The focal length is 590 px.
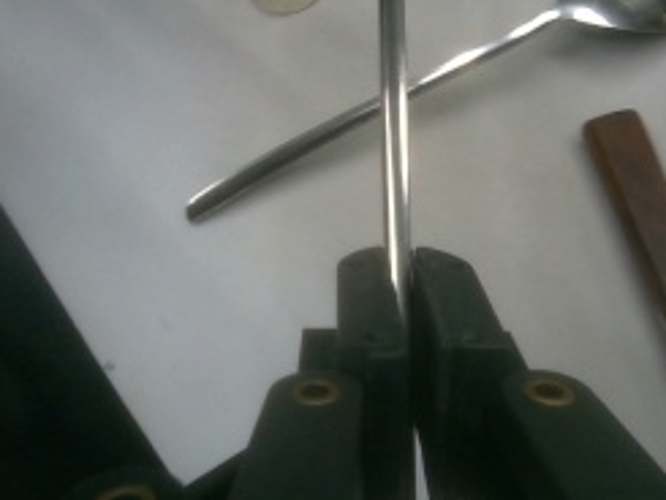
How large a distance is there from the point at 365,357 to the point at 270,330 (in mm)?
98

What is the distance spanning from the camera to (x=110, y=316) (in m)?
0.182

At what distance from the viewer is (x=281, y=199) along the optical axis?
189mm

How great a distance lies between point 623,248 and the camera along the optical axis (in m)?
0.162

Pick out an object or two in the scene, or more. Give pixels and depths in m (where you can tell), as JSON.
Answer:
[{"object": "spoon", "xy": [531, 33], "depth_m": 0.186}, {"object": "metal chopstick", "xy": [392, 93]}]

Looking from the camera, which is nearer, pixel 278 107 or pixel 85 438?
pixel 278 107

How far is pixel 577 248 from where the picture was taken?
0.164 metres

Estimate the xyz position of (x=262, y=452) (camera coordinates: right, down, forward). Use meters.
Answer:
(-0.007, 0.021, 0.060)

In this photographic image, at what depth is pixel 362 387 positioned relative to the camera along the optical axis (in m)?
0.075

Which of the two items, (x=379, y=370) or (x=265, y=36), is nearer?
(x=379, y=370)

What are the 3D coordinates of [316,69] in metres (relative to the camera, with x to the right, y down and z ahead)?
(-0.006, -0.064, 0.209)

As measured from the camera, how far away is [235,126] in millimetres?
205

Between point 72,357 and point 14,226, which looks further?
point 72,357

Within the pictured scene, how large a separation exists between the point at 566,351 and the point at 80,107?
7.41 inches

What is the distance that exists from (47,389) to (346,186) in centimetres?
15.6

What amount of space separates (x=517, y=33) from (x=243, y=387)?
0.137 meters

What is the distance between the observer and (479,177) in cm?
17.9

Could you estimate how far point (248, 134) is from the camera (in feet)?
0.664
